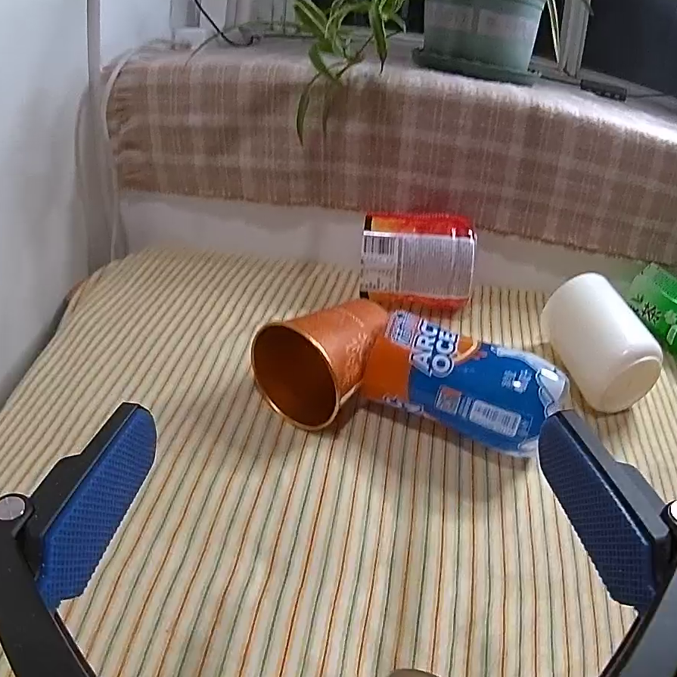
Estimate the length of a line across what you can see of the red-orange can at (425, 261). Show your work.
Actual size ≈ 9.4 cm
Opposite edges: (361, 256), (475, 266)
Size in pixels = sqrt((475 - 361)^2 + (266 - 256)^2) = 114 px
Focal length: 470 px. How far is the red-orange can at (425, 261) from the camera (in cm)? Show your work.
Depth = focal length * actual size / size in pixels = 470 * 9.4 / 114 = 38.8 cm
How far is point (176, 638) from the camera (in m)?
0.165
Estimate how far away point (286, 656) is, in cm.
16.5
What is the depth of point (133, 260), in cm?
45.5
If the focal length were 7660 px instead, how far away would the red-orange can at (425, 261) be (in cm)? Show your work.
Depth = focal length * actual size / size in pixels = 7660 * 9.4 / 114 = 631.6 cm
